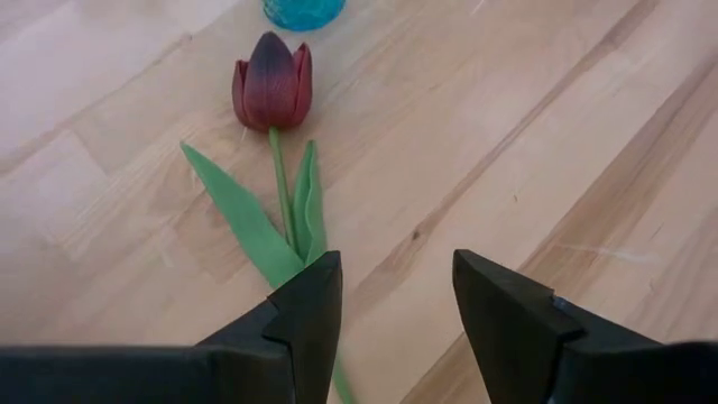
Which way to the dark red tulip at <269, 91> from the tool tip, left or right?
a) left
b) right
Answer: a) left
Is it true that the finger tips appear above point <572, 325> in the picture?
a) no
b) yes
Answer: b) yes
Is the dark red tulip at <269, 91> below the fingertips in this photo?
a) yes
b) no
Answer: b) no
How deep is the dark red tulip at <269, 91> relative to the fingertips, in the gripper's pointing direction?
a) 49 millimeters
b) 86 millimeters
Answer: b) 86 millimeters
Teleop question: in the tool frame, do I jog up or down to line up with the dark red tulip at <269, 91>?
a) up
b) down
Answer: a) up
